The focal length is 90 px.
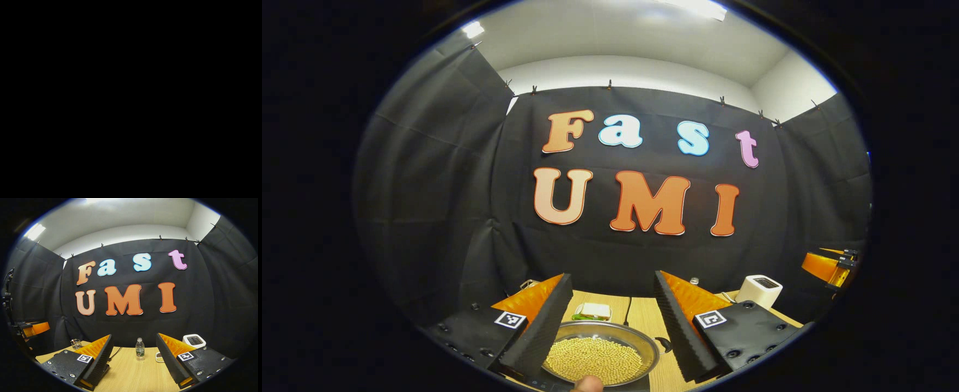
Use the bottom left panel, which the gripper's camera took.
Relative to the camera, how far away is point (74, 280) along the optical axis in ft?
3.072

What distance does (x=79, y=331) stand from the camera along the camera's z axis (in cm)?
85.8

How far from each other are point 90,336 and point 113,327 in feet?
1.075

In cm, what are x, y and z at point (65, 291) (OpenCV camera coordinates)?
(-82.7, -5.2, 94.1)

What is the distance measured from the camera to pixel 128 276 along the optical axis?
823mm

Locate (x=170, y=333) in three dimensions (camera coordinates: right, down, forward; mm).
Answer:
(363, 381, 664)

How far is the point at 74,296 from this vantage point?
90.1cm

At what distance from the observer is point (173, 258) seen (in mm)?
776

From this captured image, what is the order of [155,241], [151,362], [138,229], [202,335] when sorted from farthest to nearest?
[138,229] > [155,241] > [202,335] > [151,362]

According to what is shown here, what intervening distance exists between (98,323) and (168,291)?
74.7cm

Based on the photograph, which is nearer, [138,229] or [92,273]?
[92,273]

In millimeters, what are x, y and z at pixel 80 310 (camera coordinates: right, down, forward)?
(-529, 189, 853)

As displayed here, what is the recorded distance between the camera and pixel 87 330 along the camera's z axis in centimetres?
82.5

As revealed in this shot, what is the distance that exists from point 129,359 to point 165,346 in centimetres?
58.4

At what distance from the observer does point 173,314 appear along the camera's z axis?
27.05 inches

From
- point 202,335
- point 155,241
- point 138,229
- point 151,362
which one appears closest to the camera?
point 151,362

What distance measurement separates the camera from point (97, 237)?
1133 mm

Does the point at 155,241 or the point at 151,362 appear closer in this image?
the point at 151,362

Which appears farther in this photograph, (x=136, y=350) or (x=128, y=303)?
(x=128, y=303)

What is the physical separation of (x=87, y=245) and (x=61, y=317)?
4.094 feet

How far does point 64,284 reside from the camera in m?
0.959

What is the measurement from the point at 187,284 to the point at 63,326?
143.6 cm

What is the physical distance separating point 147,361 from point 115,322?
0.472m
